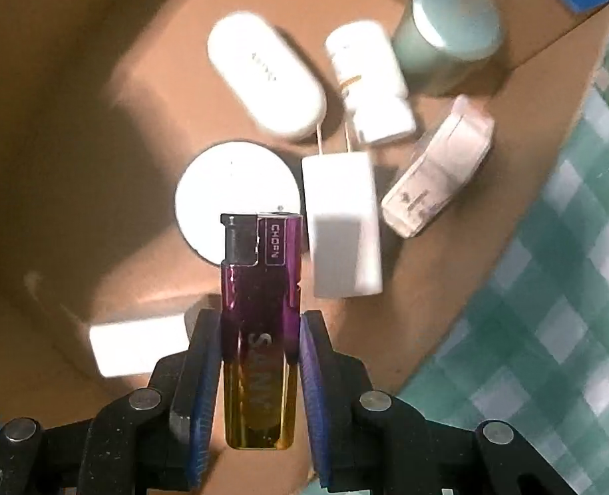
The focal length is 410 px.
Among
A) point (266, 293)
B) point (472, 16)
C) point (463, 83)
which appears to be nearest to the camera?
point (266, 293)

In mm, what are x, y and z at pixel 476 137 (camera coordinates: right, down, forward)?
(67, -41, 144)

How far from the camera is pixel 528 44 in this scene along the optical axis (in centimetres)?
15.5

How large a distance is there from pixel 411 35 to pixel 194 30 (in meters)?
0.122

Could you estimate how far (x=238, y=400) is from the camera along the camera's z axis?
0.116 m

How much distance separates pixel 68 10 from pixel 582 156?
30.8 centimetres

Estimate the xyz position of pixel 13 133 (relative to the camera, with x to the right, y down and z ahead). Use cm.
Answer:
(-17.5, -6.7, 19.6)

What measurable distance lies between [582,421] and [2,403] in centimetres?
35.2

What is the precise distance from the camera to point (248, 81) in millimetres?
181

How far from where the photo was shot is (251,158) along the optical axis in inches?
7.05

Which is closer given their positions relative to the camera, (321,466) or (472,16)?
(321,466)

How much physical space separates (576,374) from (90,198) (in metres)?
0.322

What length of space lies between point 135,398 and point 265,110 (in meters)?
0.144

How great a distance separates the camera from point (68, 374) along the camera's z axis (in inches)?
8.18

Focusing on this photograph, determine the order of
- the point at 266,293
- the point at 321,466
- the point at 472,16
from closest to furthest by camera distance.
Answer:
the point at 321,466
the point at 266,293
the point at 472,16

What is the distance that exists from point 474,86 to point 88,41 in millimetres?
225

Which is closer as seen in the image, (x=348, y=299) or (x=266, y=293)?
(x=266, y=293)

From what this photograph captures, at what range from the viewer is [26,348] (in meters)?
0.198

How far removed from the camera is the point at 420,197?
6.17 inches

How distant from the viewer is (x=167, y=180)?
8.24 inches

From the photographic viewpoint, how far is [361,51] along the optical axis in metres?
0.173

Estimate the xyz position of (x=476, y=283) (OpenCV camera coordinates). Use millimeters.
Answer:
(46, 10, 103)

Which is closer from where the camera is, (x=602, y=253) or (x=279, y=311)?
(x=279, y=311)
